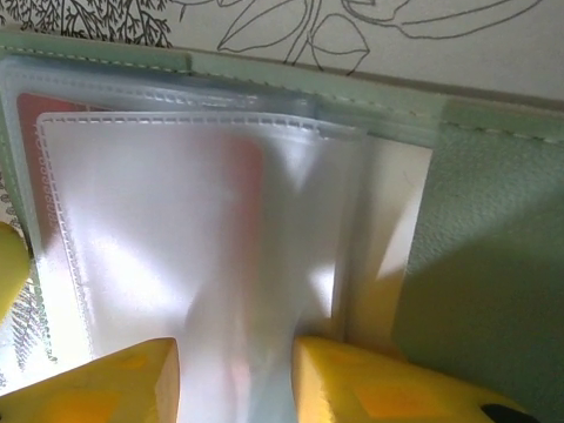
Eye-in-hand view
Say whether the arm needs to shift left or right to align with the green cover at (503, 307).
It's right for the green cover at (503, 307).
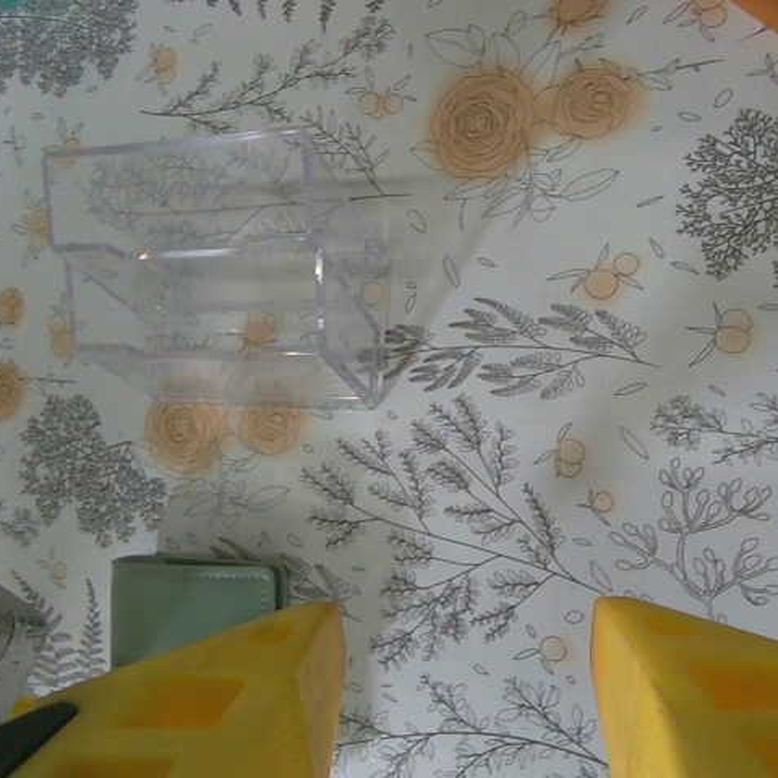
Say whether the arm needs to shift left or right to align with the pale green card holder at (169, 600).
It's left for the pale green card holder at (169, 600).
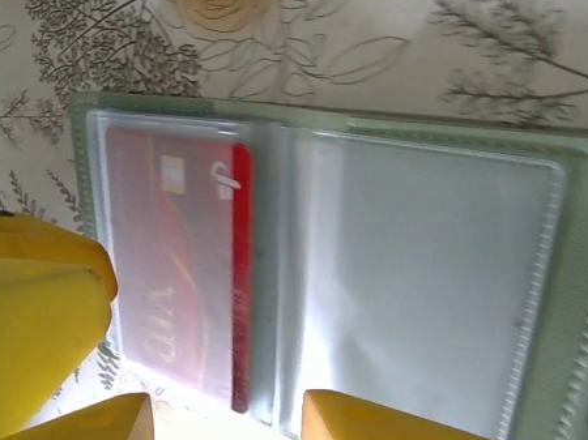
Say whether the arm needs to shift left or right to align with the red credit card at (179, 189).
It's left for the red credit card at (179, 189).
